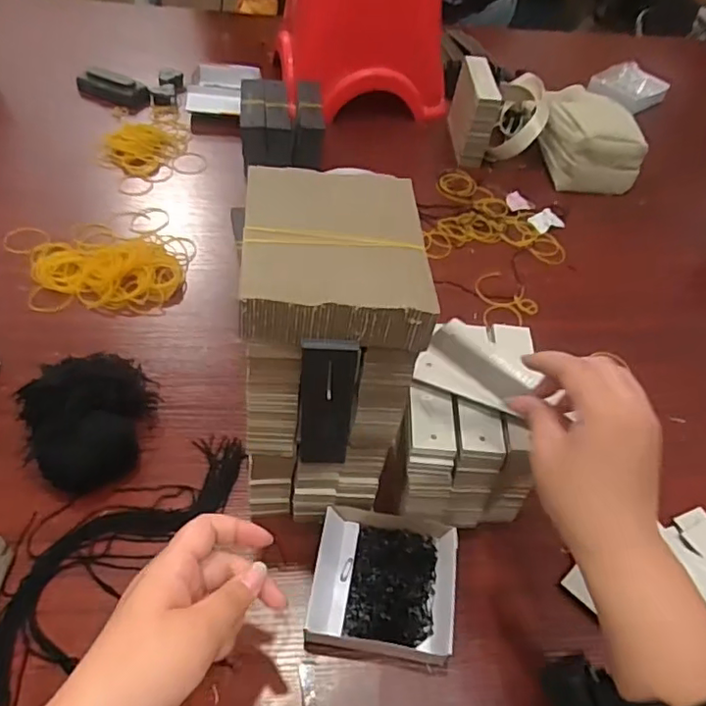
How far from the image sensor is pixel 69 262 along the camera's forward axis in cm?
65.5

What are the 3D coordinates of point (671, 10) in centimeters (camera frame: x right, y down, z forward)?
(88.9, -95.8, 166.6)

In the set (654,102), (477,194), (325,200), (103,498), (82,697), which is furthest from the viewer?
(654,102)

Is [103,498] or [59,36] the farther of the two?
[59,36]

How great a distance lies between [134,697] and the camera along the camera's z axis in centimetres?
28.5

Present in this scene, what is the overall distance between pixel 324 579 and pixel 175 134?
0.67m

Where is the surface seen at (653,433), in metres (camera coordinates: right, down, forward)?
(0.172, 0.046, 0.341)

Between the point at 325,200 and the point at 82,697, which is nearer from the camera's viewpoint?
the point at 82,697

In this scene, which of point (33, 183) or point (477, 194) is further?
point (33, 183)

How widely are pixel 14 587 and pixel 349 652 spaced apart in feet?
0.83

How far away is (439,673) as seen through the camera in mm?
427

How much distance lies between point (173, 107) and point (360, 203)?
65.3 centimetres

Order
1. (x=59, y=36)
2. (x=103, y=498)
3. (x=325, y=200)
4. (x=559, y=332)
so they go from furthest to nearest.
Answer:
(x=59, y=36) > (x=559, y=332) > (x=103, y=498) > (x=325, y=200)

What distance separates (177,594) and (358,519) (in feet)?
0.66

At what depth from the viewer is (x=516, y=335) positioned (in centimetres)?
51.2

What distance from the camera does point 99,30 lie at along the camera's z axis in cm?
153.6

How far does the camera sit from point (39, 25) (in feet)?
4.79

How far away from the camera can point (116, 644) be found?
294 millimetres

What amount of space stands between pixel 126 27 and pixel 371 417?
1589mm

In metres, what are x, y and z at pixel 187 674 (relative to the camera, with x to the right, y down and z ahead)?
(-0.083, 0.161, 0.299)

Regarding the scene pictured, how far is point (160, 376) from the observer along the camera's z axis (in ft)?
1.90

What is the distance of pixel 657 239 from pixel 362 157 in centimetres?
43.2

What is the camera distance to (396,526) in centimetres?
48.2
